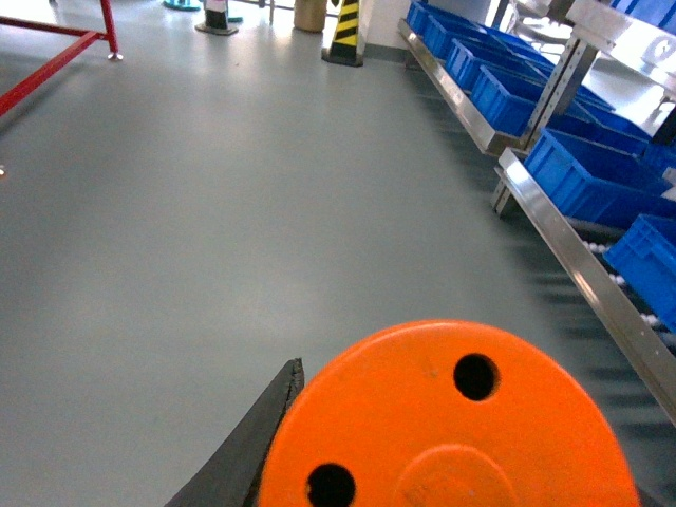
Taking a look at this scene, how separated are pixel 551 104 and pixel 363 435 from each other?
1.942 metres

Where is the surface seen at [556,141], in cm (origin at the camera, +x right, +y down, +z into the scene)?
(75.5, -43.9, 151.1)

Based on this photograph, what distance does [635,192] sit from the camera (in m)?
1.412

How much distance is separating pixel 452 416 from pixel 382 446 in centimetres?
1.3

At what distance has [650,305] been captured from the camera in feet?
3.924

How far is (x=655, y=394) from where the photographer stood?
105.4cm

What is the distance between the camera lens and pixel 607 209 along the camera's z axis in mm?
1449

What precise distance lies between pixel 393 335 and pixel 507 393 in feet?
0.073

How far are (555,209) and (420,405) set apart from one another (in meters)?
1.568

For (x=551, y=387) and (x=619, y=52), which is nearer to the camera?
(x=551, y=387)

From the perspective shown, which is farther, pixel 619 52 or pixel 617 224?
pixel 617 224

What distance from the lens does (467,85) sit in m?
2.245

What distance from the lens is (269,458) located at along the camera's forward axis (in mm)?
72

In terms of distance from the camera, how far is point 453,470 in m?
0.073

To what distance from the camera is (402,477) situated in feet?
0.237

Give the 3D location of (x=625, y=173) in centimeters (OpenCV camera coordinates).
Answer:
(117.2, -37.3, 175.8)
